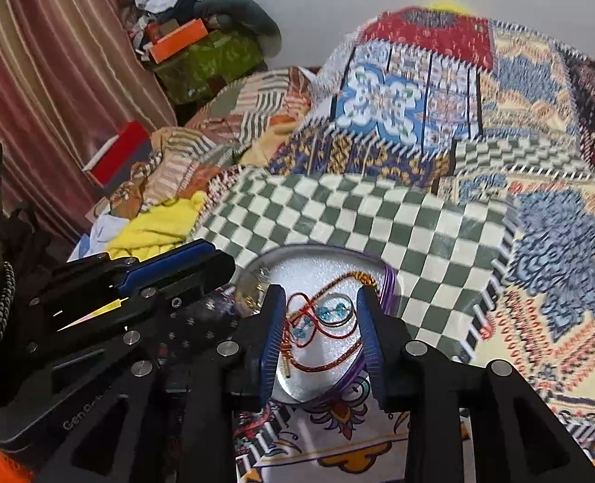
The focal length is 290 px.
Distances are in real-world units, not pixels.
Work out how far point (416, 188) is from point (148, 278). 176 mm
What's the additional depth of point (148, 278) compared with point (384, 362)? 55 mm
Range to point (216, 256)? 137 mm
